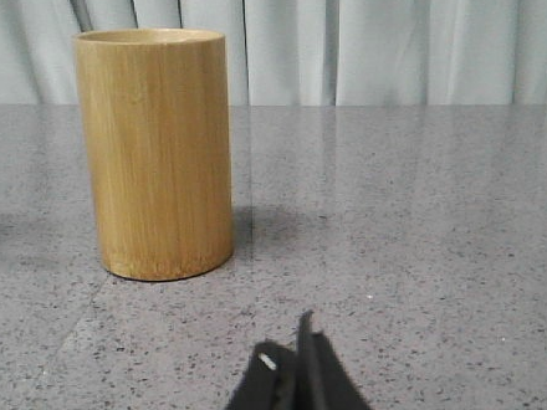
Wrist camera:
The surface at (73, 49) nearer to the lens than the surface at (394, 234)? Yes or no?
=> Yes.
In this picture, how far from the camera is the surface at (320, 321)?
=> 30.4 centimetres.
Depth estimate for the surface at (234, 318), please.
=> 30.7 centimetres.
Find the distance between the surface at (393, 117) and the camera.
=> 69.5 centimetres.
